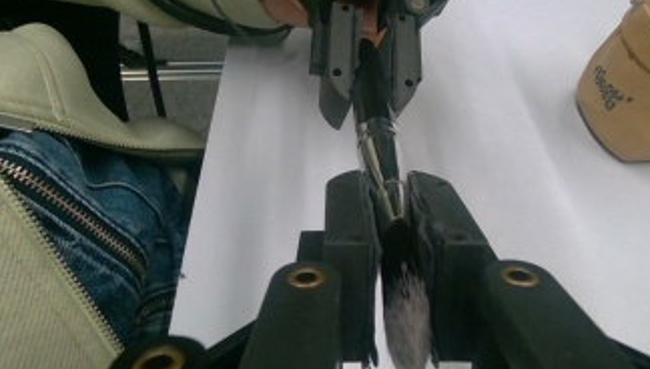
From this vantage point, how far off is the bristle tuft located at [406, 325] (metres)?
0.082 metres.
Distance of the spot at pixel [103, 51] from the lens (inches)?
16.6 inches.
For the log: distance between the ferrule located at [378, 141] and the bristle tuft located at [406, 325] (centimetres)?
4.6 centimetres.
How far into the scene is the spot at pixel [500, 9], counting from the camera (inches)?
14.2 inches.
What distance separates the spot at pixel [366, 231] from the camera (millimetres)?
82 millimetres.
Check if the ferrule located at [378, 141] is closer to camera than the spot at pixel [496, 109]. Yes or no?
Yes.
